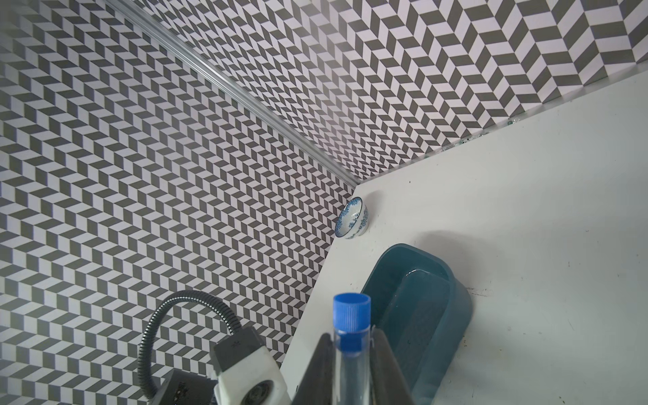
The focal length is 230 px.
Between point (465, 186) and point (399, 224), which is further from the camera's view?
point (399, 224)

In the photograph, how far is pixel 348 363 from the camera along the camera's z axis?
8.1 centimetres

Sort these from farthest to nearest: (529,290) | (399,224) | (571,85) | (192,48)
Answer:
(192,48)
(399,224)
(571,85)
(529,290)

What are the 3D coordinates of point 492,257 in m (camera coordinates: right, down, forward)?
(0.207, 0.058, 0.304)

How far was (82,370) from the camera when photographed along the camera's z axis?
0.486 m

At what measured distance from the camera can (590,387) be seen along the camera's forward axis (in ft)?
0.617

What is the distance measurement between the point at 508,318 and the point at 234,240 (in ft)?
2.076

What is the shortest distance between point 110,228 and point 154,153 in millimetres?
195

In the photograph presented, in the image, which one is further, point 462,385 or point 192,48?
point 192,48

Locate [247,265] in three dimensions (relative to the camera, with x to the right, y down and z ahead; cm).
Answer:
(-26.2, 15.0, 66.7)

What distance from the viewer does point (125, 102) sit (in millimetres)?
560

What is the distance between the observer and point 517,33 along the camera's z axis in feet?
1.056

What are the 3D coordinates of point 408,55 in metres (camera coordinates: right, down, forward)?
(0.129, -0.260, 0.408)

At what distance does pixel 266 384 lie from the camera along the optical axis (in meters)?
0.145

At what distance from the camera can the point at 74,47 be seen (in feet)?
1.717

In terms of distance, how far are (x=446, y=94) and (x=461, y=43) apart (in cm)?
8.8

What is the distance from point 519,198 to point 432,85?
25.2 centimetres

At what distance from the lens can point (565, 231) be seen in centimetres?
25.3

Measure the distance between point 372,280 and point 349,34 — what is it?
1.393 ft

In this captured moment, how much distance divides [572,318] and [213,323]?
70.8cm

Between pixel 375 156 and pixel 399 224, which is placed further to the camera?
pixel 375 156

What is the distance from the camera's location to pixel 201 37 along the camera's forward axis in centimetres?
57.5

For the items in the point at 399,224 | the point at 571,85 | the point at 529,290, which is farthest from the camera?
the point at 399,224
